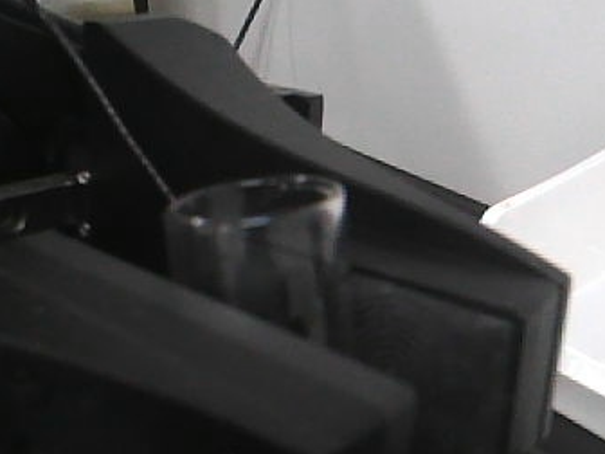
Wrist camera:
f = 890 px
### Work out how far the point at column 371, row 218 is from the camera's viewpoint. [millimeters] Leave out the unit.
107

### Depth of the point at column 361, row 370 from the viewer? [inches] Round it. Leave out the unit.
3

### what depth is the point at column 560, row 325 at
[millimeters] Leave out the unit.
101

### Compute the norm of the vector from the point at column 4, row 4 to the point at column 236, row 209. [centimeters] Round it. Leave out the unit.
7

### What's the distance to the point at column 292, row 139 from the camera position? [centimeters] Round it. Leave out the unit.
12

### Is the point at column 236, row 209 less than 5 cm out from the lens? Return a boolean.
False

